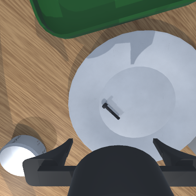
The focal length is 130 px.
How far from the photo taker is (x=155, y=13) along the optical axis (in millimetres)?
198

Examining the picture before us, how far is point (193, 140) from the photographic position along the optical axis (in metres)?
0.267

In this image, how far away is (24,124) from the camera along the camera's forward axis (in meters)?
0.281

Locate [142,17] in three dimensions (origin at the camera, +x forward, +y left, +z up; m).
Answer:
(0.203, -0.071, 0.128)

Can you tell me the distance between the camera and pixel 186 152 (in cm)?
28.5

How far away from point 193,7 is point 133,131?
23.8cm

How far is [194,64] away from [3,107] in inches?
14.33

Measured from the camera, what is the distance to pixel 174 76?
0.742 feet

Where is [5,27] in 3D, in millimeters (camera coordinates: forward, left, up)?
(223, 154, 118)

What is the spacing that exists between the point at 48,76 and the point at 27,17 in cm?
9.9

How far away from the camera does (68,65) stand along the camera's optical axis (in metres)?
0.238

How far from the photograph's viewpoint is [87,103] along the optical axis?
9.76 inches

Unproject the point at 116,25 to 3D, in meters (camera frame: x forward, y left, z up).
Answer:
(0.211, -0.031, 0.119)

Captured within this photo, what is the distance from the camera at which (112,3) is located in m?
0.200

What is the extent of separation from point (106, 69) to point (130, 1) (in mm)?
109

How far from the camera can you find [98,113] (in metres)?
0.260
